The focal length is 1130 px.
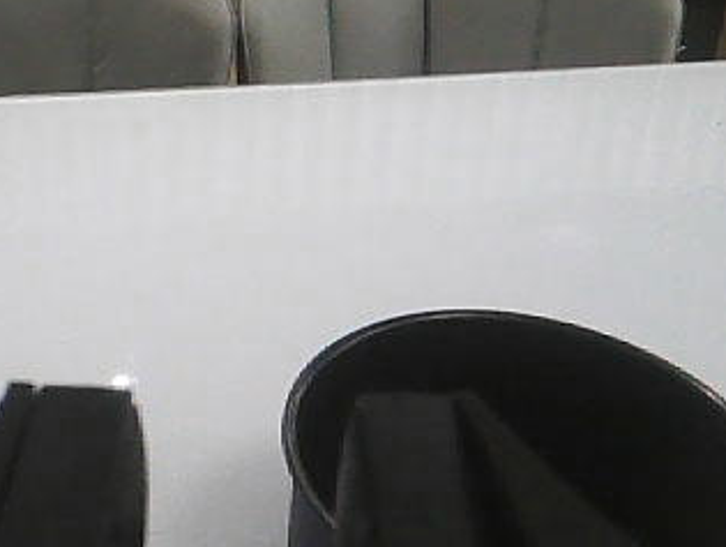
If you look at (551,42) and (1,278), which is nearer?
(1,278)

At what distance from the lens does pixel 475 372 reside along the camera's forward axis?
481 millimetres

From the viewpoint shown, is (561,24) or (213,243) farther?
(561,24)

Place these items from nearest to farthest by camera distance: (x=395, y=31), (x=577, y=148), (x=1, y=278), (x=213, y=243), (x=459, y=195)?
(x=1, y=278), (x=213, y=243), (x=459, y=195), (x=577, y=148), (x=395, y=31)

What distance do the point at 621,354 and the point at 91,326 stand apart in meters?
0.28

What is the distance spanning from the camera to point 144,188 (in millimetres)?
740

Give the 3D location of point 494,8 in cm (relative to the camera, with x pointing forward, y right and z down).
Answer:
(123.8, 14.3, -28.9)

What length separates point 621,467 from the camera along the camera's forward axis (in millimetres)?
471

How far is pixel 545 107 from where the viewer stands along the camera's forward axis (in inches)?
36.50

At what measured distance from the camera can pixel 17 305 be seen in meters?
0.60

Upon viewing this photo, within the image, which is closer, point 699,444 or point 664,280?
point 699,444

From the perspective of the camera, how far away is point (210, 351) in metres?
0.59

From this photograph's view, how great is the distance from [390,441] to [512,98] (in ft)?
2.82

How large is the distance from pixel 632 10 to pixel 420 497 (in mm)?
1168

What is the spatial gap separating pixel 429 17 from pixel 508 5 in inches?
3.32

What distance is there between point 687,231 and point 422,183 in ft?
0.56

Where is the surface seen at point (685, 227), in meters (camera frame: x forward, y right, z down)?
(0.762, 0.208, -0.031)

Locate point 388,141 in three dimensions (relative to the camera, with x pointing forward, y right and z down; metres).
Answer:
(0.841, 0.019, -0.098)

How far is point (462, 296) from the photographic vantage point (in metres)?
0.66

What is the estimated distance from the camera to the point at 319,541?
0.37 meters

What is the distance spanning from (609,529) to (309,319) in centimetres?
53.6

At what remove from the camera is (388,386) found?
472 millimetres

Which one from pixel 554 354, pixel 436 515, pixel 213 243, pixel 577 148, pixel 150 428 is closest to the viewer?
pixel 436 515
